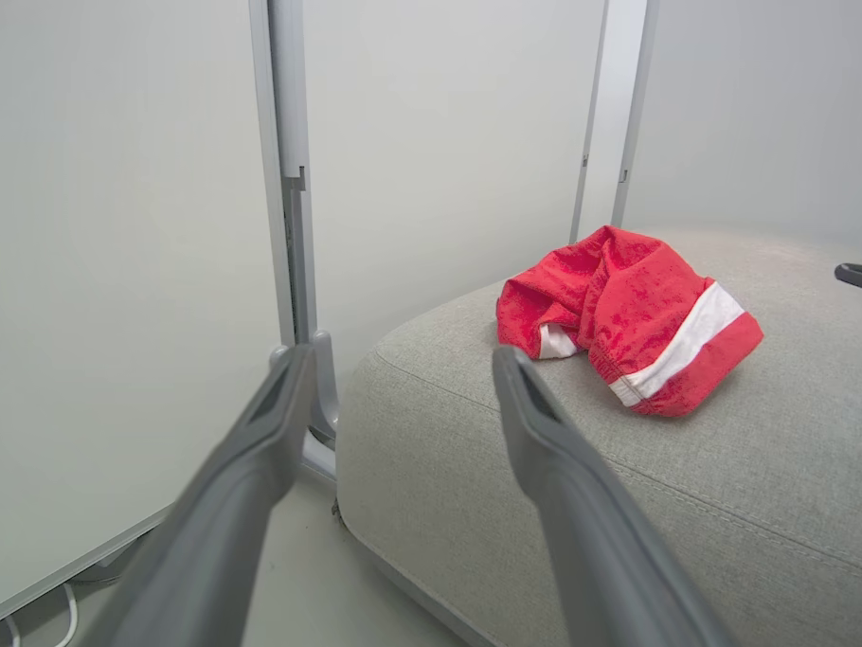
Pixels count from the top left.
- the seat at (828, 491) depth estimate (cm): 28
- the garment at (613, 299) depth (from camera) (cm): 37
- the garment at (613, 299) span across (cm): 18
